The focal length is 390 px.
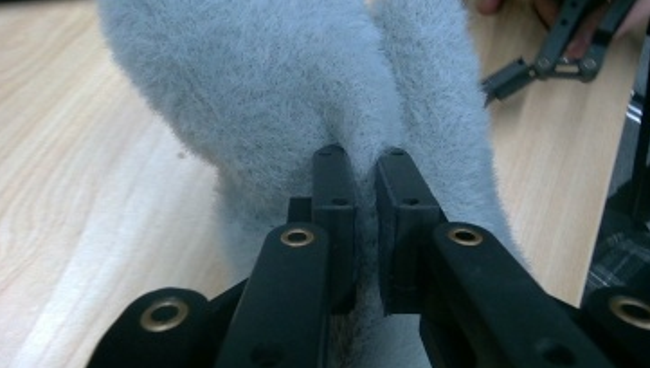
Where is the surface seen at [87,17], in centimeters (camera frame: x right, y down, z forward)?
(-14.6, -10.3, 24.1)

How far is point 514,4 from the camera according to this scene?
0.976ft

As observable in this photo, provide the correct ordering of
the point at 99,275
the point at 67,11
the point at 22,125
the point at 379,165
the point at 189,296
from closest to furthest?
the point at 189,296 < the point at 379,165 < the point at 99,275 < the point at 22,125 < the point at 67,11

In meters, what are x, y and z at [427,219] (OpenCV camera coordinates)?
(0.022, 0.007, 0.082)

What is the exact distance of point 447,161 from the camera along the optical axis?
11.5cm

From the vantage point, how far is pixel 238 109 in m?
0.118

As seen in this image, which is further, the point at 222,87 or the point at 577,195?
the point at 577,195

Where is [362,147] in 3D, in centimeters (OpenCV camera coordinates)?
(1.1, -1.0, 11.0)

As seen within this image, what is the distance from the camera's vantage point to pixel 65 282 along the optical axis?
7.32 inches

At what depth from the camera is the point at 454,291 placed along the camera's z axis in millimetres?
65

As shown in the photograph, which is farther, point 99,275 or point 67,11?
point 67,11

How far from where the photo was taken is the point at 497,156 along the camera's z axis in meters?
0.244

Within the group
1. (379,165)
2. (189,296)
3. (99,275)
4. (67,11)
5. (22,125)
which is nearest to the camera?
(189,296)

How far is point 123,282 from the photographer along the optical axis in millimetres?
189

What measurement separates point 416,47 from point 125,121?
17.1cm

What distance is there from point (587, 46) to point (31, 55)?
0.316 metres

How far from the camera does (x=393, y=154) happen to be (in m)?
0.109

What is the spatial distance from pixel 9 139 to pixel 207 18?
0.164 metres

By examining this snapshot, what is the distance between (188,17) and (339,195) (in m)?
0.071

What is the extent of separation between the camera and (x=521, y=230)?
22.7cm

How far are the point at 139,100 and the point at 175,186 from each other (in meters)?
0.059

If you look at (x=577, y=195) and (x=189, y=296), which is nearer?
(x=189, y=296)

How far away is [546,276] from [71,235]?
0.254 meters
